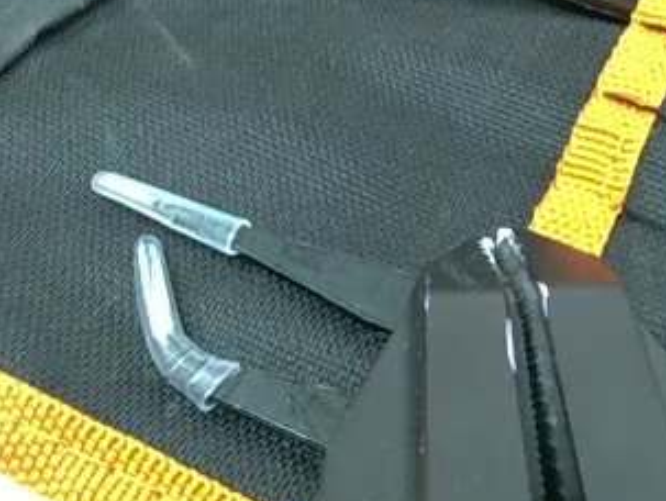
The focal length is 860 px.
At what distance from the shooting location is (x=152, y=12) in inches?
5.59

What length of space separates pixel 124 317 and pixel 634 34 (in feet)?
0.271

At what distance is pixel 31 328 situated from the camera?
0.357 feet

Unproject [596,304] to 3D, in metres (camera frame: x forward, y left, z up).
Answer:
(0.078, -0.024, -0.005)

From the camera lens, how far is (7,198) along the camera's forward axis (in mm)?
121

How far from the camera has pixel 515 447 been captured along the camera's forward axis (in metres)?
0.063

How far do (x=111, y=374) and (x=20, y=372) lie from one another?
0.010 meters

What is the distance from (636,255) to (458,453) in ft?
0.179

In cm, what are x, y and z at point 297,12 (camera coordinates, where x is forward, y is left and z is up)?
(13.8, 0.5, 3.8)

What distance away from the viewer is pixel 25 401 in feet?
0.336

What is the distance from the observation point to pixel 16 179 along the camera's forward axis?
0.405 ft

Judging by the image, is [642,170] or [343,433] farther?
[642,170]

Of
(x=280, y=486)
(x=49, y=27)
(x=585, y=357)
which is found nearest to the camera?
(x=585, y=357)

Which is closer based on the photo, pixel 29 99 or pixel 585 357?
pixel 585 357

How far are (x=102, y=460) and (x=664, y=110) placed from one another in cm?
8.4

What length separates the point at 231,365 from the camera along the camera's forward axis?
103mm

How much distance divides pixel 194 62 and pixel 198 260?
0.036 meters

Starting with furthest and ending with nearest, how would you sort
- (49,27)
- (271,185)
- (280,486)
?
(49,27) → (271,185) → (280,486)

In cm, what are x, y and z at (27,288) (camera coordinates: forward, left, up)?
(11.2, 3.8, -0.5)

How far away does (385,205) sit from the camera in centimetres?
11.5

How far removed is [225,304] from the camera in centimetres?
10.9

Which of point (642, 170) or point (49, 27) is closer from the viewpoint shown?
point (642, 170)
